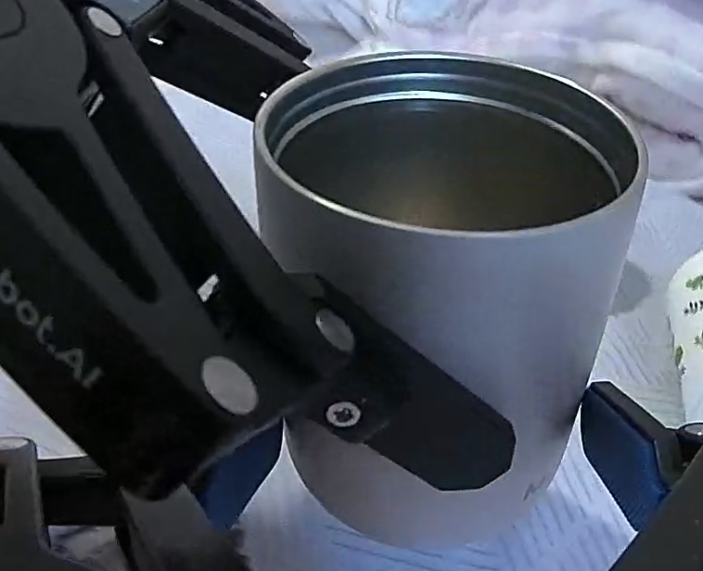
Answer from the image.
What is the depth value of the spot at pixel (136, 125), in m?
0.093 m
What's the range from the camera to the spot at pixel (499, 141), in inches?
5.4 in
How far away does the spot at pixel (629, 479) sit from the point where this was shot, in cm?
10.7 cm
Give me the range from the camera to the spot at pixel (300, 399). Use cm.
9.1 cm
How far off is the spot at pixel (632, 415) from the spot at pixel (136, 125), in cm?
9.2 cm
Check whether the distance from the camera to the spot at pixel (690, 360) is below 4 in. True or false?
false
